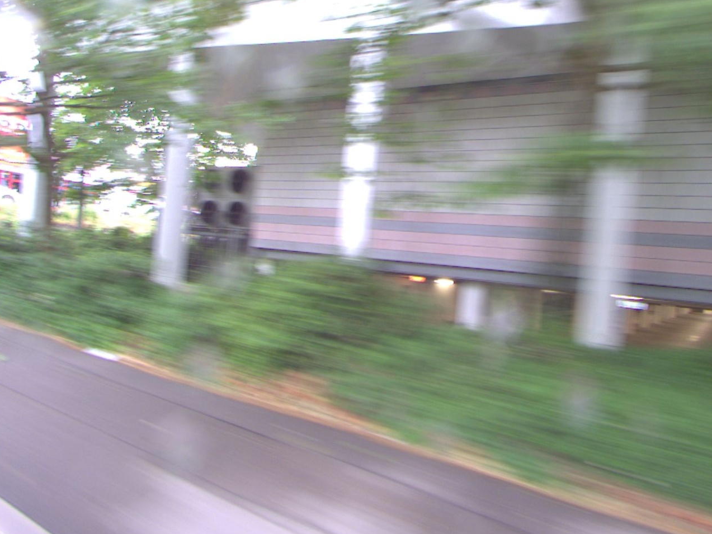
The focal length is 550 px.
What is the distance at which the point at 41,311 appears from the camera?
7.67 m

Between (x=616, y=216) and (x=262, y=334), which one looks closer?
(x=262, y=334)

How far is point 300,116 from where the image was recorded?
5.41 meters

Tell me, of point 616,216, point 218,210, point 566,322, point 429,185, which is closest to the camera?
point 566,322

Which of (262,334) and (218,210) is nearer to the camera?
(262,334)

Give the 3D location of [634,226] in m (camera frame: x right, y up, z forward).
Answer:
(5.84, 0.83, 11.17)

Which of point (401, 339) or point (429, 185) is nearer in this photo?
point (401, 339)

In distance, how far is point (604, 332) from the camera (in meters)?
9.39

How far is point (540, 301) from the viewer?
5226mm

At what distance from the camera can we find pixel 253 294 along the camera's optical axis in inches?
250

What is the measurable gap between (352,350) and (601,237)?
605 cm

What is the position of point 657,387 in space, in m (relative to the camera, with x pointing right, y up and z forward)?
(2.40, -0.93, 4.22)

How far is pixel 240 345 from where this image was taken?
572 cm

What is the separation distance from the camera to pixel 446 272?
541 inches

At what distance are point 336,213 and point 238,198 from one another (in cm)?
571

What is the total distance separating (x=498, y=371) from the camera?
168 inches

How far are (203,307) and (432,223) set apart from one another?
8.33 meters

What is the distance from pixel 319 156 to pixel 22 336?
34.6 feet

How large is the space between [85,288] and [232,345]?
2.41 metres

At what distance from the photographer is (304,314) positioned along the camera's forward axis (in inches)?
218

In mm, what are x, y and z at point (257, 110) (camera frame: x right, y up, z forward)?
(-1096, 1683, 6318)

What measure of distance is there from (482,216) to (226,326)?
2898 mm

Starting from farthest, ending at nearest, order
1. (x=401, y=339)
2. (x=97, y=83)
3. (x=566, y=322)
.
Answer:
1. (x=97, y=83)
2. (x=401, y=339)
3. (x=566, y=322)
